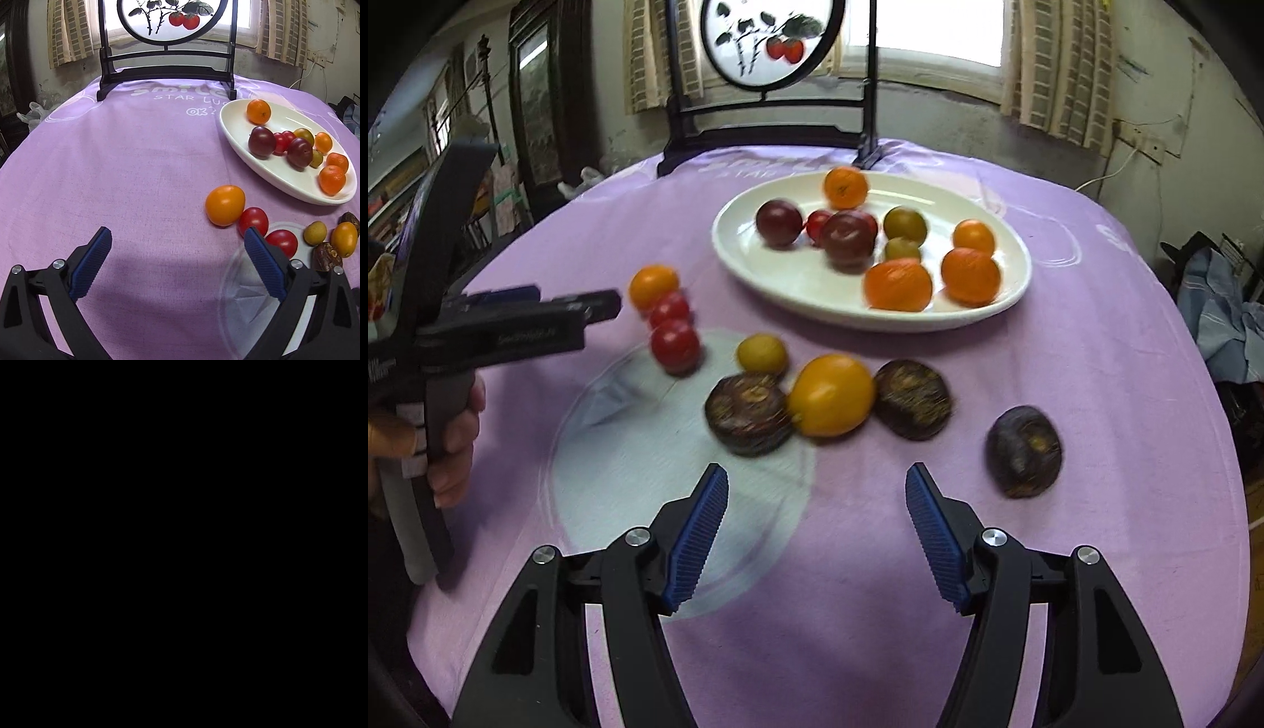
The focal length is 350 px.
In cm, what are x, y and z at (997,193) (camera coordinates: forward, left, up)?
(36.7, -24.1, 25.3)

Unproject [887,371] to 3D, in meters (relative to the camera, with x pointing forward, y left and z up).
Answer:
(0.167, -0.035, 0.005)

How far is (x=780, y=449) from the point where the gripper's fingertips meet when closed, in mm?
39

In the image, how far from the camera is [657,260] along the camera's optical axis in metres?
0.277

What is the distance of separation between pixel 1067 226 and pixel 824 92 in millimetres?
930

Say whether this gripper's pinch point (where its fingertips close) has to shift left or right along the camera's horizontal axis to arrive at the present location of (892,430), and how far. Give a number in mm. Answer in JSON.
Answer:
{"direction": "right", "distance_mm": 36}

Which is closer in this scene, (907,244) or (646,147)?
(907,244)

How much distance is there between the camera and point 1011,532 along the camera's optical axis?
130mm

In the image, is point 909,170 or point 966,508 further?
point 909,170

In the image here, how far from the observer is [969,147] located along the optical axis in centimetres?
81.5

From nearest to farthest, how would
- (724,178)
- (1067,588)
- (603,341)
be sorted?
(1067,588) < (603,341) < (724,178)

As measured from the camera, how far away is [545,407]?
17.5 centimetres

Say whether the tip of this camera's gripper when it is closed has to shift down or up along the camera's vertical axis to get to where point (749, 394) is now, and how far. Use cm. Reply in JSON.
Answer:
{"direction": "up", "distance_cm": 3.0}

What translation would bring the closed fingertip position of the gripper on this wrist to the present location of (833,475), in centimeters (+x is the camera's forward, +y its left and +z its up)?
(2.5, -0.6, -0.7)

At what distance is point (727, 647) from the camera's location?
0.103 meters

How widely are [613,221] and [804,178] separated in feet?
0.798

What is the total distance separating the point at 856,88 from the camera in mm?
784

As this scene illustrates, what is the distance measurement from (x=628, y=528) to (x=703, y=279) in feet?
0.621

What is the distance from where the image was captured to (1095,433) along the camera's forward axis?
0.156 metres

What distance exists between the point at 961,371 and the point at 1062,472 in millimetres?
84

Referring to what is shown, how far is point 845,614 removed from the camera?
0.370 ft

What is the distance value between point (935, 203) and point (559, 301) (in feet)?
1.103

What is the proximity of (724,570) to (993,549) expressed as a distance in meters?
0.107

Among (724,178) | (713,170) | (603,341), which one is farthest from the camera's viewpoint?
(713,170)

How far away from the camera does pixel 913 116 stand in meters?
0.806

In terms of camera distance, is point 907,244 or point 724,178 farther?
point 724,178

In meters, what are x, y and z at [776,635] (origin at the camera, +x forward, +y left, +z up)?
(0.107, 0.016, -0.099)
